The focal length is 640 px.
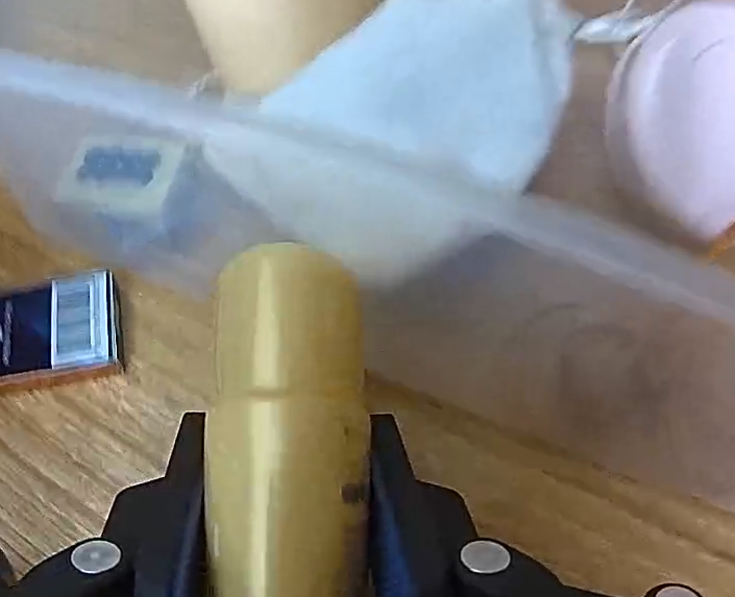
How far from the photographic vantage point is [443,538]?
0.079 meters

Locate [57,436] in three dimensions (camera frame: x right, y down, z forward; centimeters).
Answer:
(-7.2, 3.3, 13.7)

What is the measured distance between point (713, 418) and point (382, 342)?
6.7cm

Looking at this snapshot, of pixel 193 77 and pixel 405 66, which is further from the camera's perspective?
pixel 193 77

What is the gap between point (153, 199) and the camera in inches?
4.59

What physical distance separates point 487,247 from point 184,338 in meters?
0.091

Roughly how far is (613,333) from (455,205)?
3.3 cm

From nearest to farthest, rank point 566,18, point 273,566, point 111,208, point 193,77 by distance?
1. point 273,566
2. point 111,208
3. point 566,18
4. point 193,77

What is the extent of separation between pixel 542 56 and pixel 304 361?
0.103m

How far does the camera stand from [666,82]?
13.4 centimetres

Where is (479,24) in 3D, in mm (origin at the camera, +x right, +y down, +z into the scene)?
(27, -63, 139)

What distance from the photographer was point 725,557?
12.7 centimetres

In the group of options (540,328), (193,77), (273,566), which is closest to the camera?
(273,566)

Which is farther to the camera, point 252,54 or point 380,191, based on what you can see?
point 252,54

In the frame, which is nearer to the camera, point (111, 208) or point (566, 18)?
point (111, 208)

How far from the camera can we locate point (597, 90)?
162mm

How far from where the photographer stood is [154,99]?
9.2 centimetres

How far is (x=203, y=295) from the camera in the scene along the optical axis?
0.153 metres

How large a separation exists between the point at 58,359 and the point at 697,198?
0.156m

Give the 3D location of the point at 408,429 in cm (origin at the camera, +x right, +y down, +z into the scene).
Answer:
(0.9, 2.9, 14.2)

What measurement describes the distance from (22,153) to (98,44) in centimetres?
4.9

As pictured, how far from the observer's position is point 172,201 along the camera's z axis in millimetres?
114

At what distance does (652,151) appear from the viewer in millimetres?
138
